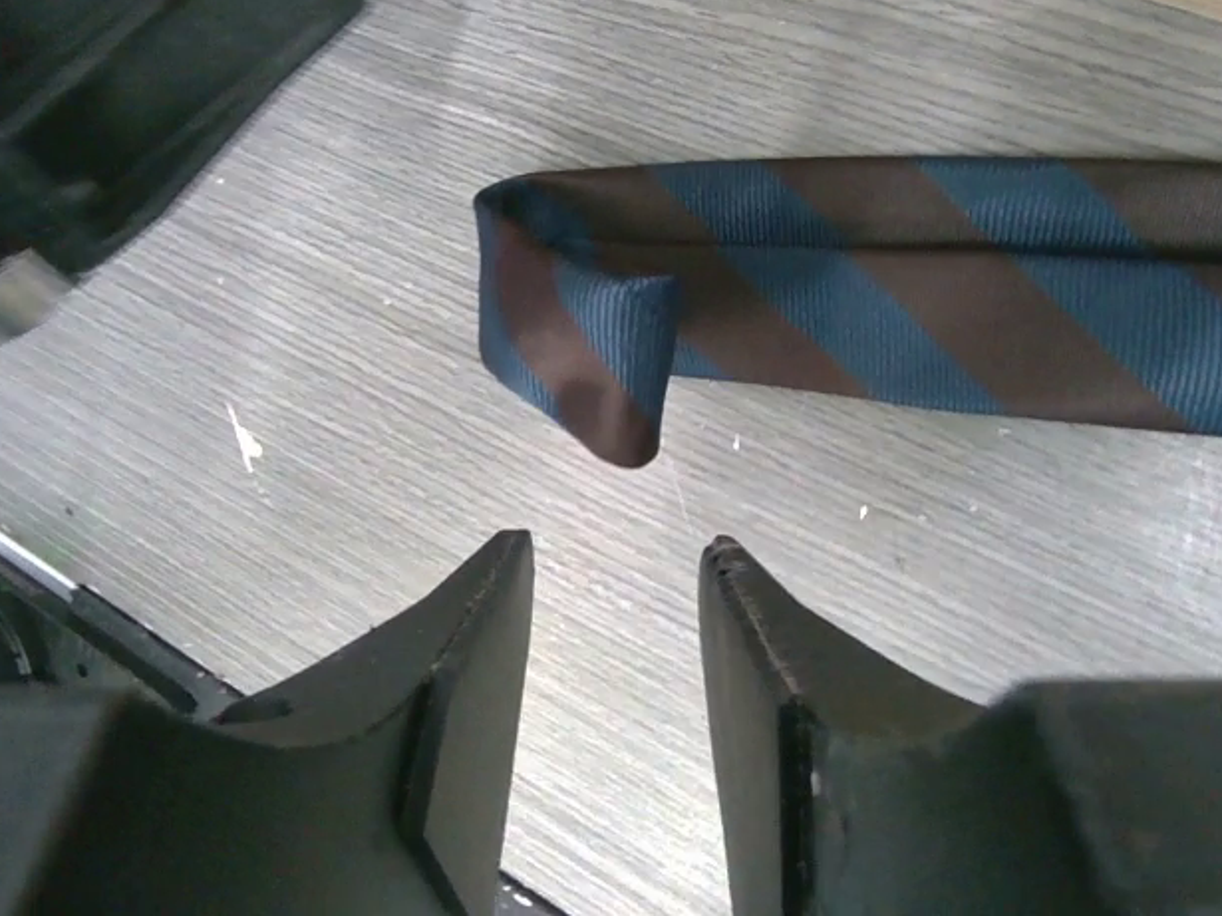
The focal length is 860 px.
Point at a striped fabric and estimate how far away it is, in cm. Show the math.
Pixel: (1179, 299)
Opposite edges: (977, 159), (978, 411)
Span in the image = √((978 − 977)² + (411 − 159)²) = 252 px
Physical span ≈ 5.2 cm
Depth = focal length × physical span / span in the image = 860 × 5.2 / 252 = 17.7 cm
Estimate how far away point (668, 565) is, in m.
0.231
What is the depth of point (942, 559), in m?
0.201
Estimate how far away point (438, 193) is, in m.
0.229
